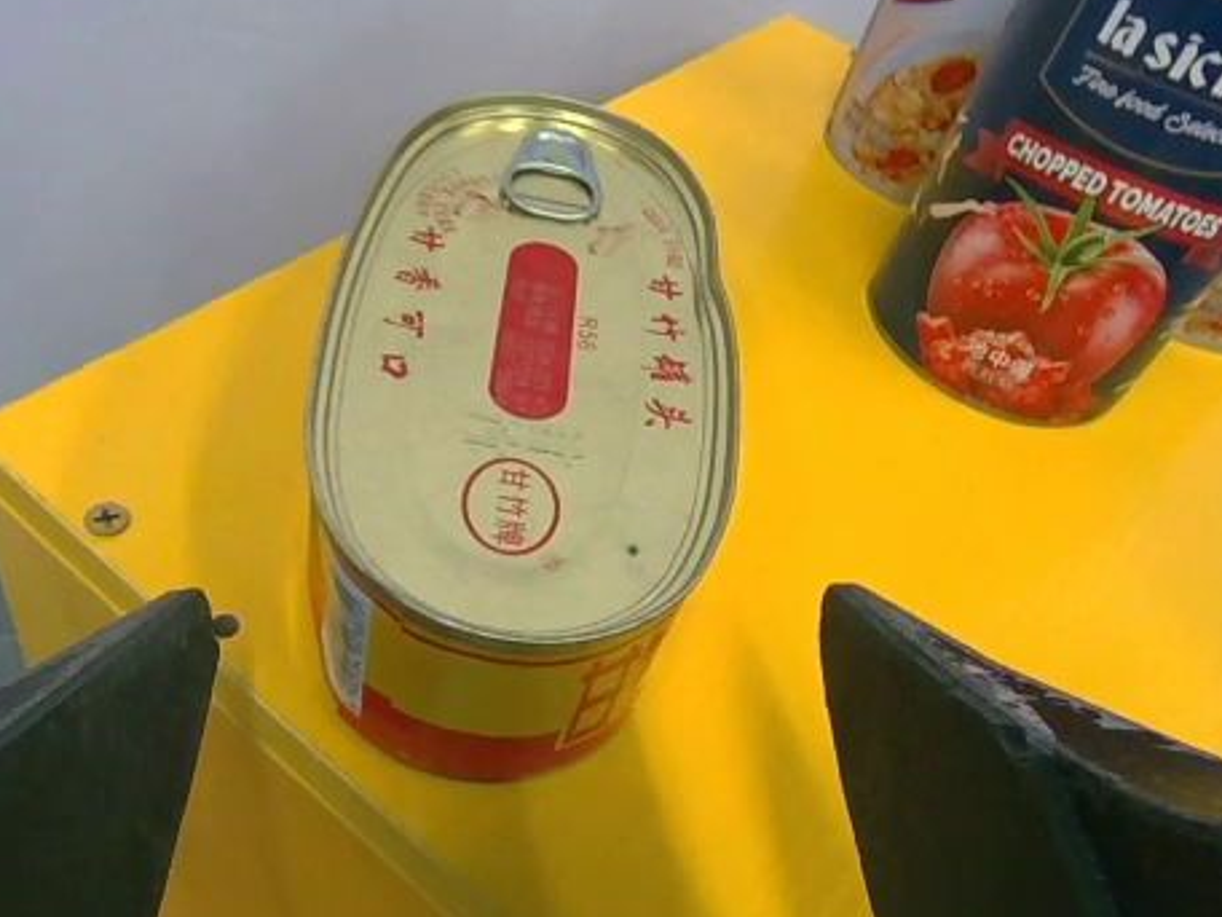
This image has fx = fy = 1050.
In this image, the depth of the dark can at (1175, 76) is roughly 0.201 m.
Side to side, the width of the oval tin at (526, 379) is about 0.070 m.
